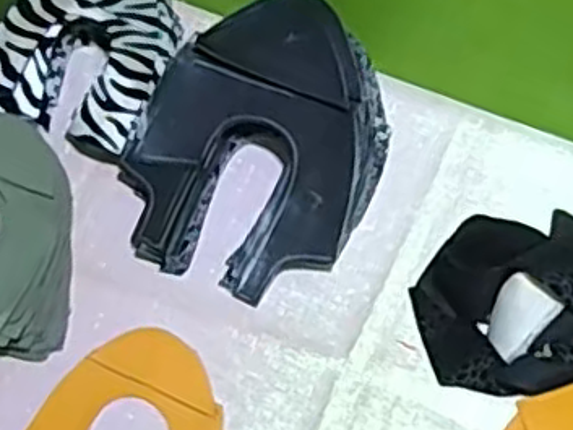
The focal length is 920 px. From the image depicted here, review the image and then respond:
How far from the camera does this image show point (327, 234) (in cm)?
74.0

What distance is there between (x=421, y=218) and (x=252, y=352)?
0.603ft

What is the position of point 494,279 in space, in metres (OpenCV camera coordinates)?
(0.160, 0.051, 0.713)

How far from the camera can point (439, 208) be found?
0.78m

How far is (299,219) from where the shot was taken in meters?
0.74

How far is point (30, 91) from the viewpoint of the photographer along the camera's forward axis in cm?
79.3

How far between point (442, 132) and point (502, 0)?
0.407 feet

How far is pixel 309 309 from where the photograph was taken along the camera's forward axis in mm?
739

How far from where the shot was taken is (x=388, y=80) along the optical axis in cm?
83.4

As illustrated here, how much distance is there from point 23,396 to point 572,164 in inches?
19.27

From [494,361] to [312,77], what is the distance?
26.5cm

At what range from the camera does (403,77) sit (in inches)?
33.06

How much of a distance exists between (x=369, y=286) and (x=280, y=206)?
97 mm

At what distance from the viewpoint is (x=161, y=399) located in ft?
2.31

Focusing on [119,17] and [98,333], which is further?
[119,17]

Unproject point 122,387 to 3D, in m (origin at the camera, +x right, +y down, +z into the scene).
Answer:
(-0.129, 0.135, 0.711)

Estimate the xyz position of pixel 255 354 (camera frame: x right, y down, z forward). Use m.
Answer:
(-0.025, 0.111, 0.722)

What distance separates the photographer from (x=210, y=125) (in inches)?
30.27

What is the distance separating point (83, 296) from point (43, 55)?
220 millimetres
